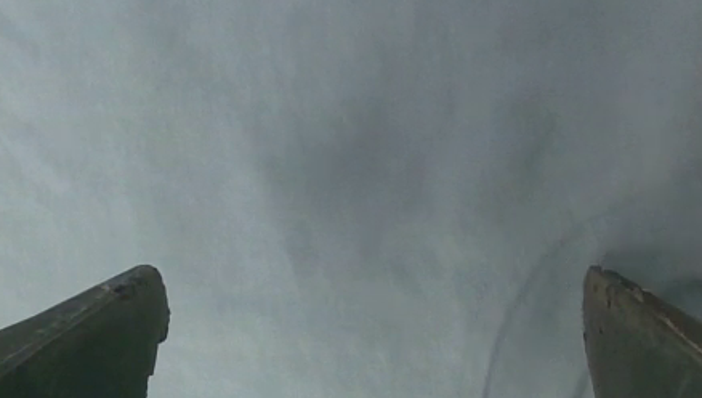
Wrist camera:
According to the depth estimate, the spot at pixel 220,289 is 198 mm from the camera.
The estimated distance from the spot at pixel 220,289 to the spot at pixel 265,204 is 30 mm.
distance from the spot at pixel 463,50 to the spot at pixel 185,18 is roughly 75 mm
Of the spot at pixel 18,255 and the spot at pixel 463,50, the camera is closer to the spot at pixel 463,50.
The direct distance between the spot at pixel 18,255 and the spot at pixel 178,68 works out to 87 mm.
